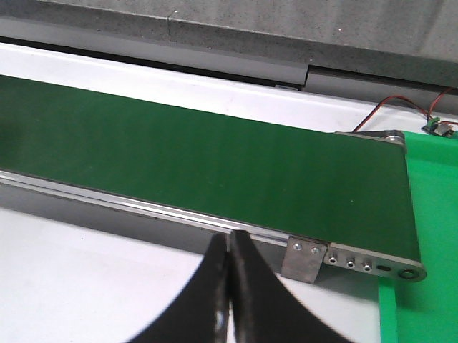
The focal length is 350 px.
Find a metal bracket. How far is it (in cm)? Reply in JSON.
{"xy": [304, 259], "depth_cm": 32.2}
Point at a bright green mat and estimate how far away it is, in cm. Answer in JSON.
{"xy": [430, 186], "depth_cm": 44.6}
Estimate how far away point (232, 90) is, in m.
0.584
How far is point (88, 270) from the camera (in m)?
0.354
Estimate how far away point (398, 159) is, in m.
0.379
